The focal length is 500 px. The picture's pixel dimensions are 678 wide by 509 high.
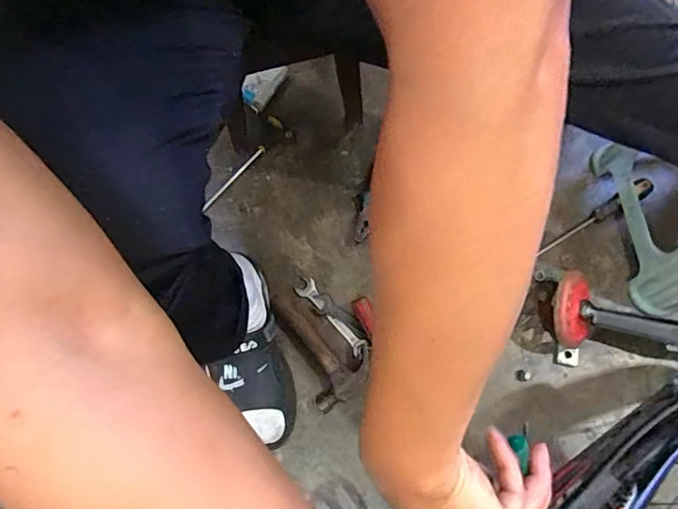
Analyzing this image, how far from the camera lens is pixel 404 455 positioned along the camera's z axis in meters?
0.28

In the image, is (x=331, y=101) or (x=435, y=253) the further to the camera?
(x=331, y=101)

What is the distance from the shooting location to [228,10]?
41.0 centimetres

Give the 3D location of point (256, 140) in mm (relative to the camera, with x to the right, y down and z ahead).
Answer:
(-137, -188, 824)

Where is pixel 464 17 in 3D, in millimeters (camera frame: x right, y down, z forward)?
(39, -74, 156)

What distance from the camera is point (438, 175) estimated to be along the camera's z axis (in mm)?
177

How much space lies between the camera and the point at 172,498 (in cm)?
18.5

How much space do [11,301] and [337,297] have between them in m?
0.58

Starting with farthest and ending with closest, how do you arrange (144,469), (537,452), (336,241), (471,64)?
1. (336,241)
2. (537,452)
3. (144,469)
4. (471,64)

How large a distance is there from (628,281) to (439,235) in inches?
26.86

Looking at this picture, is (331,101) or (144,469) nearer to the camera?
(144,469)

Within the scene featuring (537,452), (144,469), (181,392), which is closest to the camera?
(144,469)

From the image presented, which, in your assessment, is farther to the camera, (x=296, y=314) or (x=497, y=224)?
(x=296, y=314)

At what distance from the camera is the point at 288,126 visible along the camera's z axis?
842mm

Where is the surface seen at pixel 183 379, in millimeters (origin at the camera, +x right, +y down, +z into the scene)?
(-66, 53, 213)

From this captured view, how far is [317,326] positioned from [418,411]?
0.48 metres

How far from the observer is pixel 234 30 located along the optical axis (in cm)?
41.1

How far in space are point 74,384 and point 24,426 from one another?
1.9 centimetres

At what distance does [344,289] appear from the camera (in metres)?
0.74

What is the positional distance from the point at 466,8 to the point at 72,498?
0.21m

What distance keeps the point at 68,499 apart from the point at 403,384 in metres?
0.14

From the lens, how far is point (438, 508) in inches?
11.92

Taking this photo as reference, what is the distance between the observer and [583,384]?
2.340 ft
